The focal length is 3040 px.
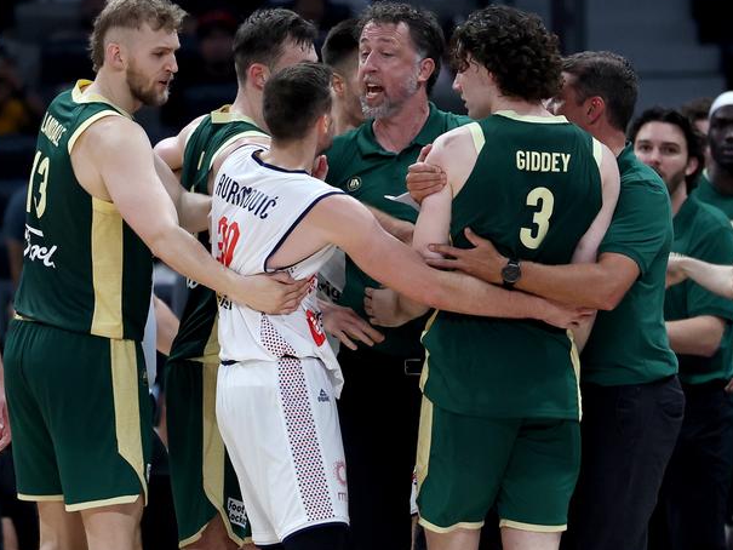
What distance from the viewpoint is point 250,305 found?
32.8 feet

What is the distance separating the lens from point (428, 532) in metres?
9.95

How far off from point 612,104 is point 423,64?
3.56 feet

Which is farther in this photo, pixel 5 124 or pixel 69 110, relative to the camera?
pixel 5 124

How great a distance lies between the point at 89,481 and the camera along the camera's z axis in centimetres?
1036

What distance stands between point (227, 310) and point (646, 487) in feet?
5.31

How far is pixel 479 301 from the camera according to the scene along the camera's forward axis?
980 centimetres

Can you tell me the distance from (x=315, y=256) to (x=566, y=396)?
0.98 meters

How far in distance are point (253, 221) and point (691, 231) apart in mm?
4521

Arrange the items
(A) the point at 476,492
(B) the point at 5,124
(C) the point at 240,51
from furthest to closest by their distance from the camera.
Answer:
(B) the point at 5,124, (C) the point at 240,51, (A) the point at 476,492

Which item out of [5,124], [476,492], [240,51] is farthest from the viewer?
[5,124]

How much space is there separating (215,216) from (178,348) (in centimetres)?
128

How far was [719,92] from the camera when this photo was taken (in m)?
27.5

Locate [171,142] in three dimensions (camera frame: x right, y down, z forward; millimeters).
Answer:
(-784, -533, 12209)

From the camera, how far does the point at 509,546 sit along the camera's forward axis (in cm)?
992

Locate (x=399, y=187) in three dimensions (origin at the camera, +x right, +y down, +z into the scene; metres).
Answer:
(0.12, -0.33, 11.40)

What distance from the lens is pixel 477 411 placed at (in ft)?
31.9

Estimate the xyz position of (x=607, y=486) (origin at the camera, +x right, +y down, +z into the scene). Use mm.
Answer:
(841, 737, 10596)

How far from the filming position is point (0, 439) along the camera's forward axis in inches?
465

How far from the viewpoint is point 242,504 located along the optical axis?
1127 centimetres

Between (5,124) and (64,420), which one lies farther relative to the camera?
(5,124)

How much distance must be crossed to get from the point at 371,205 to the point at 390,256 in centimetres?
146
